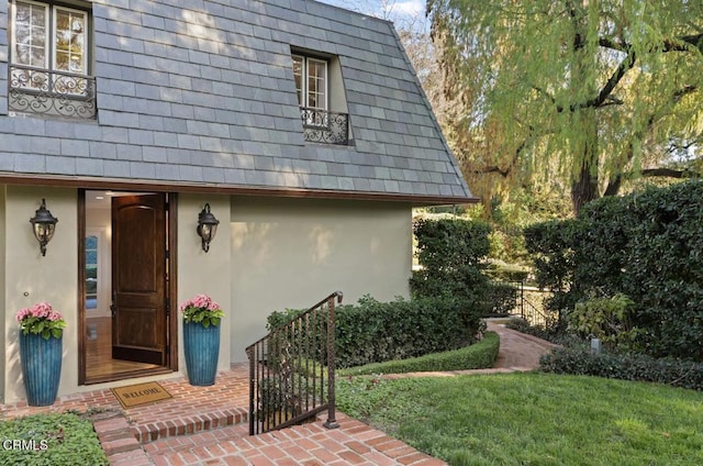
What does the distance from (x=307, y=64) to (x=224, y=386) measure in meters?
5.78

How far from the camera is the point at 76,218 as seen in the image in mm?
6125

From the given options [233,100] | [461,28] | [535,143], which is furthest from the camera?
[461,28]

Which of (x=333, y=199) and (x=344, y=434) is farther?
(x=333, y=199)

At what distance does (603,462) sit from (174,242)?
5.55m

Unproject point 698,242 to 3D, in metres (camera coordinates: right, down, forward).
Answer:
(4.65, 0.13, 6.62)

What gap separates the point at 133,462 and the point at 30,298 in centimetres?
318

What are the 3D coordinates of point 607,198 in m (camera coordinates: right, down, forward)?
(4.49, -0.61, 8.63)

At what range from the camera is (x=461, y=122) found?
14297 mm

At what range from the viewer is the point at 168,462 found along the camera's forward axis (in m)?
3.66

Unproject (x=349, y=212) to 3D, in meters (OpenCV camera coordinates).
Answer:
(-0.03, -0.36, 8.84)

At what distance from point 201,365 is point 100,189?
8.32 feet

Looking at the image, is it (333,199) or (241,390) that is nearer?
(241,390)

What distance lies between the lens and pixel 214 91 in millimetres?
7316

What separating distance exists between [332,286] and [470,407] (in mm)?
4325

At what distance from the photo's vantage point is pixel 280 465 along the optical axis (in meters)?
3.44

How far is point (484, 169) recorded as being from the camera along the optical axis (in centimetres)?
1508

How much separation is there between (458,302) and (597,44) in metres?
5.11

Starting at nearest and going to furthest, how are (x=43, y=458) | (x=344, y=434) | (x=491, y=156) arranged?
(x=43, y=458) < (x=344, y=434) < (x=491, y=156)

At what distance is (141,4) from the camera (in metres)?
7.15

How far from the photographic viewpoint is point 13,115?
580cm

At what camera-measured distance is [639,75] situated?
8625 millimetres

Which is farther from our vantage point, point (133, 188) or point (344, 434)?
point (133, 188)
